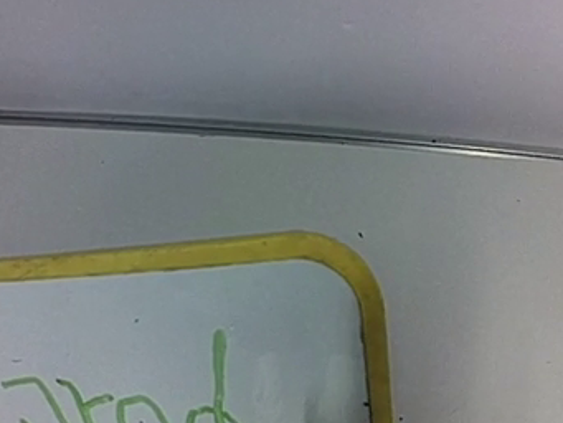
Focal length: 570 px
| the surface at (18, 195) depth estimate (centimetres) | 50 |
| distant one of the surface at (408, 99), the surface at (425, 250) | surface at (408, 99) |
| the surface at (408, 113) range from camera (centimetres) | 49 |
| the surface at (425, 250) distance from the surface at (385, 45) (centimetres) | 17 |
| closer to viewer the surface at (385, 45) vs the surface at (284, 270) | surface at (284, 270) |
| the surface at (408, 113) → the surface at (114, 111) length (centimetres) | 31 |
